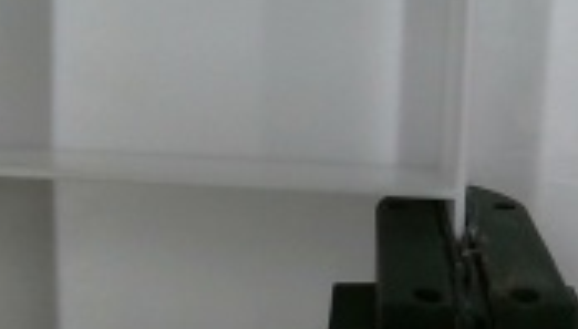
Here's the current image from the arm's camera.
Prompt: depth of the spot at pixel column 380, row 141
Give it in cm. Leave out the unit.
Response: 15.0

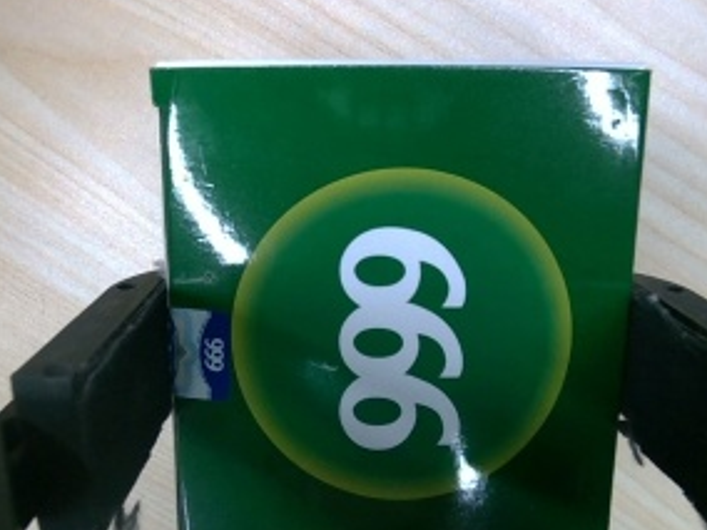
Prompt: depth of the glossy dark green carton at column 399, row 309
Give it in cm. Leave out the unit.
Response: 7.8

